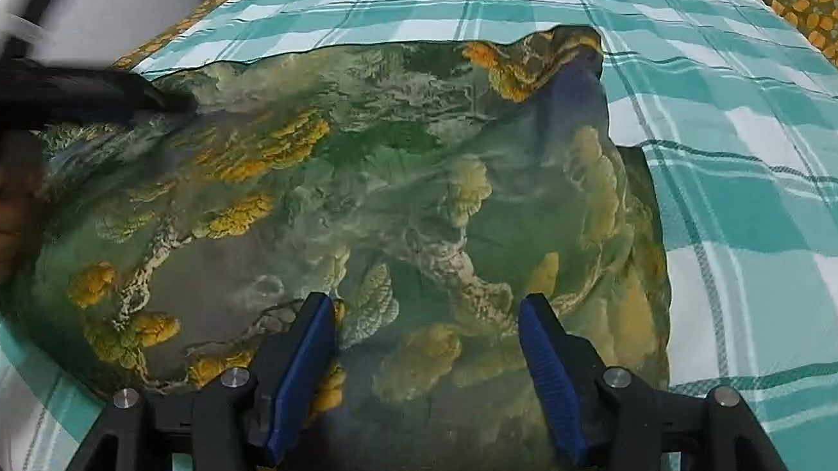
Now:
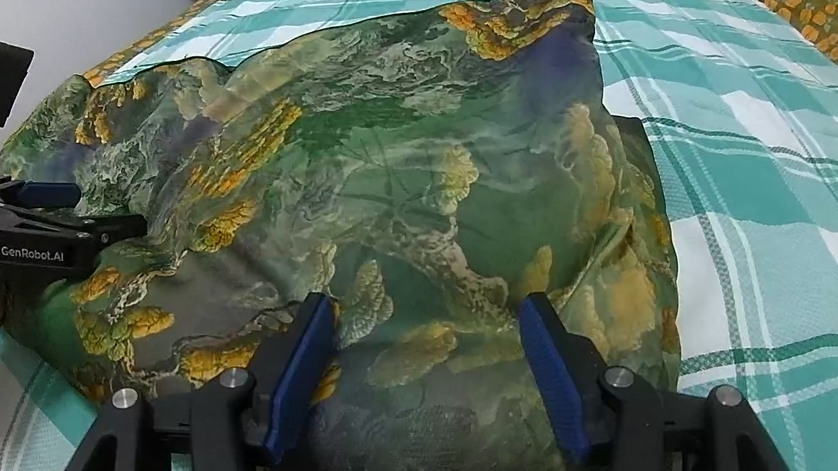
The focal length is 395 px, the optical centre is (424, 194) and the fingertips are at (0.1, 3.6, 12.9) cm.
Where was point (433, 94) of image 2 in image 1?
[455, 123]
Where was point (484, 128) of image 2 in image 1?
[499, 148]
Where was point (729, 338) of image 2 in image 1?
[717, 367]
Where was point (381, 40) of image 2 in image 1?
[404, 60]
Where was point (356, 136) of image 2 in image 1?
[381, 156]
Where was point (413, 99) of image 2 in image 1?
[437, 125]
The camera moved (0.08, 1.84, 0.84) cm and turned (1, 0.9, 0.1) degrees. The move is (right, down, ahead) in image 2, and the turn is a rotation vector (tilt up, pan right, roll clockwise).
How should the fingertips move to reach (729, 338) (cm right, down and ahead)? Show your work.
Same point in image 1: (717, 367)
Lens distortion: too large to triangulate
Depth by eye ≈ 11.6 cm
Right of the camera ≈ 12.4 cm
Down from the camera ≈ 5.8 cm
Offset = (right, down, depth) - fingertips = (12.4, 5.8, 11.6) - (0.1, 3.6, 12.9) = (12.3, 2.2, -1.3) cm
Between the fingers? no
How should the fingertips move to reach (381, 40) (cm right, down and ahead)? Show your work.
Same point in image 1: (404, 60)
Lens distortion: too large to triangulate
Depth by eye ≈ 22.4 cm
Right of the camera ≈ -2.6 cm
Down from the camera ≈ -9.3 cm
Offset = (right, down, depth) - fingertips = (-2.6, -9.3, 22.4) - (0.1, 3.6, 12.9) = (-2.7, -12.9, 9.5) cm
Between the fingers? no
